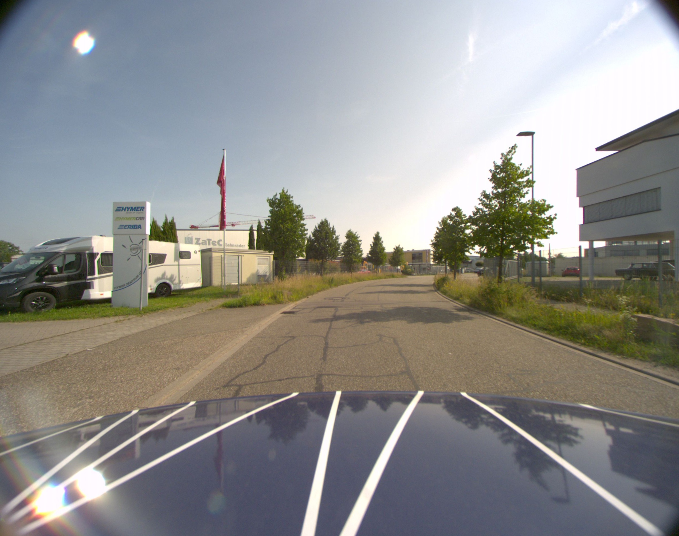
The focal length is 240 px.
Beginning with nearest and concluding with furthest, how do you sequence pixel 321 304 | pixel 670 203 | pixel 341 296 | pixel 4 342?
pixel 4 342
pixel 321 304
pixel 341 296
pixel 670 203

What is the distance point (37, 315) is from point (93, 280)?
178cm

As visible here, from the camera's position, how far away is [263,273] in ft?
64.3

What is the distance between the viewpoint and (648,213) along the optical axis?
17.1 m

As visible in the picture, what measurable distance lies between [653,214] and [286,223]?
24984 mm

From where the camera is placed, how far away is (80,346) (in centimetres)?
503

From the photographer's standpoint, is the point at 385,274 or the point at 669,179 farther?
the point at 385,274

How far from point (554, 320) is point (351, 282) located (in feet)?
61.5

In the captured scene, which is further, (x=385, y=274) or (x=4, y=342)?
(x=385, y=274)

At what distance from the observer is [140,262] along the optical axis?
26.0ft

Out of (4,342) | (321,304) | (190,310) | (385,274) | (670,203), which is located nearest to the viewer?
(4,342)

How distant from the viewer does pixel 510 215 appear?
8.06 m

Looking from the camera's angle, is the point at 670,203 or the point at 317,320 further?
the point at 670,203

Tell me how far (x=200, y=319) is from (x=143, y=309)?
2990 mm

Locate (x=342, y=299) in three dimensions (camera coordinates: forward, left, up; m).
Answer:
(12.56, -0.18, -1.65)

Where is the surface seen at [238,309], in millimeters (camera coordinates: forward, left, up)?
(9093, 3777, -1551)

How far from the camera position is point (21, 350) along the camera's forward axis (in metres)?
4.78

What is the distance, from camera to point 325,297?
1361 cm

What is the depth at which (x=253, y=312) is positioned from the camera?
29.9 feet

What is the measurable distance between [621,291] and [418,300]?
22.3 feet

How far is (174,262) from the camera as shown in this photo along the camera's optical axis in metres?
12.3

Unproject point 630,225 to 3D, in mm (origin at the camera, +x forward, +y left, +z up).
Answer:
(18167, -21682, 3128)

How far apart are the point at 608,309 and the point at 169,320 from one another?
13873mm
